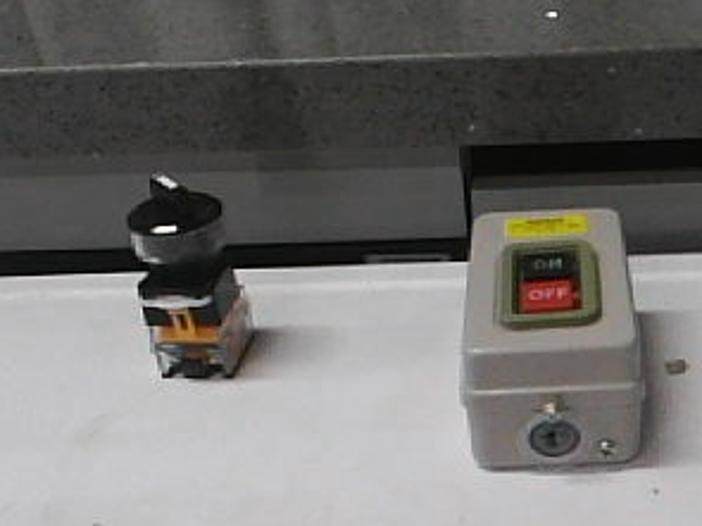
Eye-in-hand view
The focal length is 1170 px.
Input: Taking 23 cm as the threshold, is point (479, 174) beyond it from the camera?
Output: Yes
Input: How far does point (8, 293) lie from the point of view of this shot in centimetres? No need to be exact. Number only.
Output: 55
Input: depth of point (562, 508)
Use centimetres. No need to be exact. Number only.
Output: 37
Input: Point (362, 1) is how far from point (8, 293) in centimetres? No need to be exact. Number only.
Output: 21
